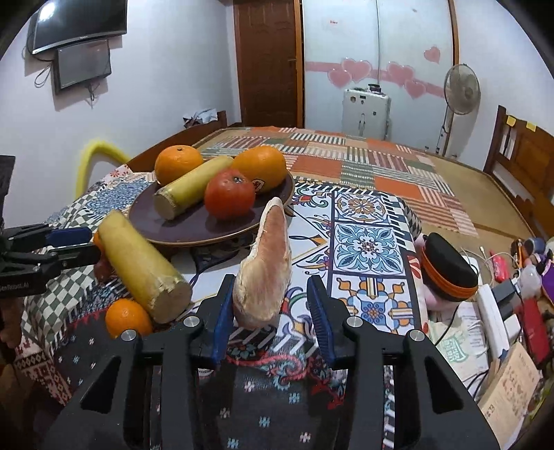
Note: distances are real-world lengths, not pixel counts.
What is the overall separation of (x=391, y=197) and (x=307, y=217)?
12.5cm

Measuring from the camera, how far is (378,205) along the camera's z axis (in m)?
0.23

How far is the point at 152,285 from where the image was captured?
0.377 feet

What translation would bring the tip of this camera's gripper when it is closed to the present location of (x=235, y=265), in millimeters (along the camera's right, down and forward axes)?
(-30, -7, 45)

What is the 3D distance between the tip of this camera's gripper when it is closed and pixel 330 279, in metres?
0.06

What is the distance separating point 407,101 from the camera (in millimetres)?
1393

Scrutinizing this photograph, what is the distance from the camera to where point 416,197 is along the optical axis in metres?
0.60

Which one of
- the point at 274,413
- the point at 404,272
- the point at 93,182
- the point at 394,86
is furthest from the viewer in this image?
the point at 394,86

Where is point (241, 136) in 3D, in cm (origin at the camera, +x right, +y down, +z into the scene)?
(-16.5, -52.2, 111.9)

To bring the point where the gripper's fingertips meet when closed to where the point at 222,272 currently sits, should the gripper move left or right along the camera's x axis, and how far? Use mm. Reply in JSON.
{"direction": "left", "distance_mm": 40}

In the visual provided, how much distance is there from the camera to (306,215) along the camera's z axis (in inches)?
8.88

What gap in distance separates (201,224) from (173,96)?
1906 mm

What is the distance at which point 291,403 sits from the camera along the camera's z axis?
0.09 m

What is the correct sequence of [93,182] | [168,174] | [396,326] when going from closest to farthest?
[396,326]
[168,174]
[93,182]

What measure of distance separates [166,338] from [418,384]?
8.3 centimetres

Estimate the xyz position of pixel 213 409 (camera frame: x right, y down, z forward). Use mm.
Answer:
(-32, 102, 86)

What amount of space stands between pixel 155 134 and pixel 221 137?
743 millimetres

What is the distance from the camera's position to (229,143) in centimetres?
103.9

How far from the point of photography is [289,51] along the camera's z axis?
6.081 feet

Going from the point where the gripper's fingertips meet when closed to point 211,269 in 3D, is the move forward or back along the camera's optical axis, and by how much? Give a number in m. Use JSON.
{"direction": "forward", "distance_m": 0.042}

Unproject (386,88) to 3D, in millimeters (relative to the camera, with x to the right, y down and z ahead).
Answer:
(1049, -1272, 1408)

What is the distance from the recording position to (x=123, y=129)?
43.92 inches

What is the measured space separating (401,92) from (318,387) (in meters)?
2.18

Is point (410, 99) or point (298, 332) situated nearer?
point (298, 332)

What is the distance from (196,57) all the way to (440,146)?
2.55 meters

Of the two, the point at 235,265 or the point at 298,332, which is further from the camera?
the point at 235,265

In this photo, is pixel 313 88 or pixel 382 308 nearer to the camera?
pixel 382 308
